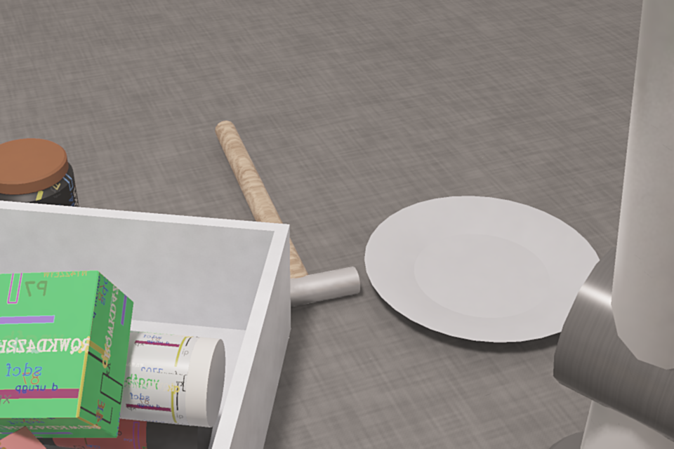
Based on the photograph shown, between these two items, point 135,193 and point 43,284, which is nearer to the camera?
point 43,284

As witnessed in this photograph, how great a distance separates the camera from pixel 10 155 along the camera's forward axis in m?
0.915

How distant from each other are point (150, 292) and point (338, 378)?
7.46 inches

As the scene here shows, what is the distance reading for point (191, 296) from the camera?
88.4 cm

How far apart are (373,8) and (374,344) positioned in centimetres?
78.3

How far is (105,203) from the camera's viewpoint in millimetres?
1071

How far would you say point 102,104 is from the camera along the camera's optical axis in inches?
49.44

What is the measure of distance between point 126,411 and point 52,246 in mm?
230

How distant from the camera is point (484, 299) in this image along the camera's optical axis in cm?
94.2

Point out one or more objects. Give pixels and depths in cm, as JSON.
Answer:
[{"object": "hammer", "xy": [267, 212], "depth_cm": 101.9}]

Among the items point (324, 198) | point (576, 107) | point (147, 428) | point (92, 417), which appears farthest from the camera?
point (576, 107)

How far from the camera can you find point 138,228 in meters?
0.846

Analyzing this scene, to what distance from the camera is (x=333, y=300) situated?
0.943 meters

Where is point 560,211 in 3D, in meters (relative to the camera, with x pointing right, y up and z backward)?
(0.248, 0.014, -1.075)

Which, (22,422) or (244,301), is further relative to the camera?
(244,301)

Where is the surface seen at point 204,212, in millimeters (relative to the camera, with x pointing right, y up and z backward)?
(-145, 13, -1060)

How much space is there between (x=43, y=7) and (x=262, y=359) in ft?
3.172

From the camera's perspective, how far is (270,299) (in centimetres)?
76.3
